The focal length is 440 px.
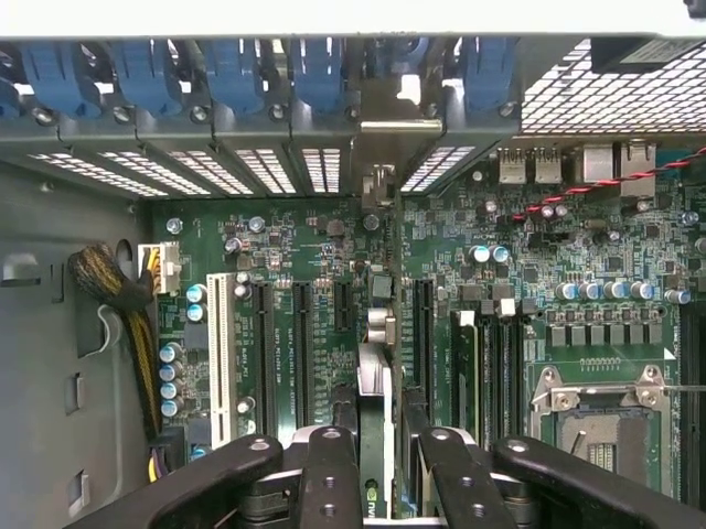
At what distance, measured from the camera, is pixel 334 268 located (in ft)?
0.736

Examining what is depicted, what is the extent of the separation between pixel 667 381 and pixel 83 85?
0.940 feet

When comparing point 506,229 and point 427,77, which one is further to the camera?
point 506,229

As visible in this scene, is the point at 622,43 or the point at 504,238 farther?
the point at 504,238

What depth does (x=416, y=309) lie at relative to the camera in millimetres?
223

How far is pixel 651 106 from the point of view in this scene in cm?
15.5

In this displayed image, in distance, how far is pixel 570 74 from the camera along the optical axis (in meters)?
0.127

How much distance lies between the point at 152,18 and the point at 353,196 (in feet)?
0.507

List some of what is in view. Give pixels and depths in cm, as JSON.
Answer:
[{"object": "processor socket", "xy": [601, 408], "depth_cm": 22.8}, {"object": "green motherboard", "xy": [530, 243], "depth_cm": 22.6}, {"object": "gpu", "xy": [375, 386], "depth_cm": 14.0}]

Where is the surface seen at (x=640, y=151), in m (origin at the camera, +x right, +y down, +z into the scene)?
(0.133, -0.055, 0.198)

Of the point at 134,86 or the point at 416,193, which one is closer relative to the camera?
the point at 134,86

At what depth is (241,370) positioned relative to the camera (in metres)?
0.222

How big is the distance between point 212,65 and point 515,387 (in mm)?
203

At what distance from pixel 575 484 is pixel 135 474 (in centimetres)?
20.1

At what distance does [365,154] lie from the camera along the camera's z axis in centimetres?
13.7

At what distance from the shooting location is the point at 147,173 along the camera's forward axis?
0.159 metres

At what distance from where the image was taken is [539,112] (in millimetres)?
160

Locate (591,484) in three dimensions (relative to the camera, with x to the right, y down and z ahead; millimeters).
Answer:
(47, 42, 84)
